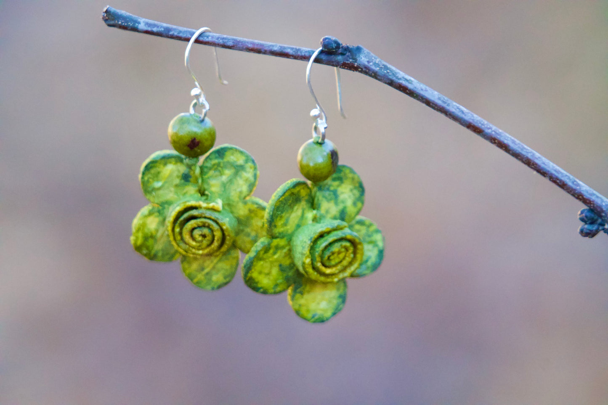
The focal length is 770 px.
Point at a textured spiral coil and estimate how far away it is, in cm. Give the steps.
Position in the image: (327, 251)
Endpoints: (292, 249), (362, 253)
Span in the image = sqrt((362 - 292)^2 + (253 - 249)^2) = 70 px
Actual span: about 1.4 cm
Distance = focal length * actual span / span in the image = 770 * 1.4 / 70 = 15.4 cm
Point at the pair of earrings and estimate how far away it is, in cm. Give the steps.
Position in the image: (250, 224)
Endpoints: (143, 166), (376, 266)
Span in the image = sqrt((376 - 143)^2 + (266 - 166)^2) = 254 px
Actual span: about 5.2 cm
Distance = focal length * actual span / span in the image = 770 * 5.2 / 254 = 15.8 cm
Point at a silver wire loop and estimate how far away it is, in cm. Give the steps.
Position in the image: (319, 109)
Endpoints: (320, 47), (323, 142)
Span in the image = sqrt((323 - 320)^2 + (142 - 47)^2) = 95 px
Actual span: about 1.9 cm
Distance = focal length * actual span / span in the image = 770 * 1.9 / 95 = 15.4 cm
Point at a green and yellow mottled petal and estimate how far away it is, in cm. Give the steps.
Position in the image: (368, 245)
Endpoints: (366, 218), (370, 272)
Span in the image = sqrt((370 - 366)^2 + (272 - 218)^2) = 54 px
Actual span: about 1.2 cm
Distance = focal length * actual span / span in the image = 770 * 1.2 / 54 = 17.1 cm
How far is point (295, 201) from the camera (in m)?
0.155
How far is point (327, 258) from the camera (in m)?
0.153
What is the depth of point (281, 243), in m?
0.156
